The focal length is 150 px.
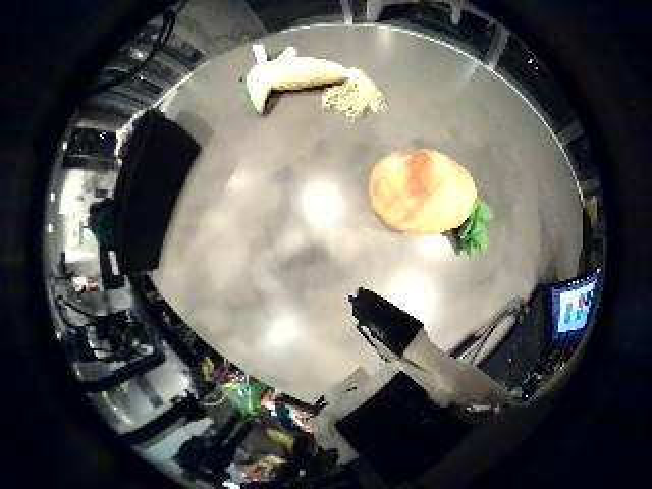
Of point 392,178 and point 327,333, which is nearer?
point 392,178

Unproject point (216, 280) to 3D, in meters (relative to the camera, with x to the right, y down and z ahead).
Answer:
(-0.199, 0.073, 0.245)

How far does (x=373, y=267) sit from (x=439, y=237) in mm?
95

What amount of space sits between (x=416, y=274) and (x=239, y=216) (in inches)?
10.78

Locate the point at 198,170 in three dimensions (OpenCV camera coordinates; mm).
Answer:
(-273, -155, 255)

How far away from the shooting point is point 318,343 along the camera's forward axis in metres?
0.206

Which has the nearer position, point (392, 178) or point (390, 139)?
point (392, 178)

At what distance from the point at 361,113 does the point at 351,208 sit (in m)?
0.150

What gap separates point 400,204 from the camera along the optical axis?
0.116 metres

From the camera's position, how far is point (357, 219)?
0.624 feet

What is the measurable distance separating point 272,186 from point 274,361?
0.302 m

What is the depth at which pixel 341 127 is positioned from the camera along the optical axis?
0.621 ft

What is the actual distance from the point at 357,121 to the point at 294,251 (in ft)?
0.693

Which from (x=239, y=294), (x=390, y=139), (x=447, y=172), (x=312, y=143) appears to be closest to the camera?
(x=447, y=172)

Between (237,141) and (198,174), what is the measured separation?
12.0cm

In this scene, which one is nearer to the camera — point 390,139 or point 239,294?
point 390,139

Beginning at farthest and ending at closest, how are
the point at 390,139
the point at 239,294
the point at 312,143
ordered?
the point at 239,294 → the point at 312,143 → the point at 390,139

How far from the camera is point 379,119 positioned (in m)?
0.177

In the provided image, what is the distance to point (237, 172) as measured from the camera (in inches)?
8.98

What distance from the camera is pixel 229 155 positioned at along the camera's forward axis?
0.764 ft

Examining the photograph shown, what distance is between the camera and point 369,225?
0.187 metres

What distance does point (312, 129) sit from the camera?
0.198 meters

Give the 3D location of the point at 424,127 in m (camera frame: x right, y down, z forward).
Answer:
(0.147, -0.166, 0.162)
